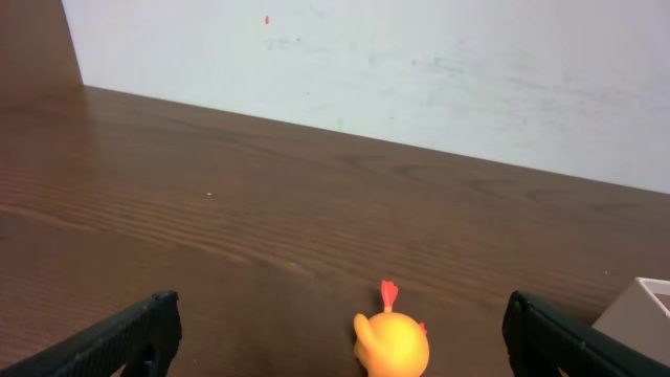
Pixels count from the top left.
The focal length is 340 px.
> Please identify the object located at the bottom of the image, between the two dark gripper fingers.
It is a small, rounded, yellow-orange object with red protruding parts, resembling a toy.
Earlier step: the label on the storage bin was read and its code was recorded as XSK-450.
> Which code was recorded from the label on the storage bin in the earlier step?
The code recorded from the storage bin label was XSK-450.
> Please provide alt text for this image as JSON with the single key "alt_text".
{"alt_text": "A view from a gripper with two dark fingers over a brown wood-grain table, with a pale surface beyond its far edge."}
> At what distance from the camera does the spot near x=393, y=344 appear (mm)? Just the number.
223
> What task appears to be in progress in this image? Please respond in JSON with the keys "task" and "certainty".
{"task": "possibly approaching the small rounded yellow-orange object on the table in order to grasp it", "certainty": "low"}
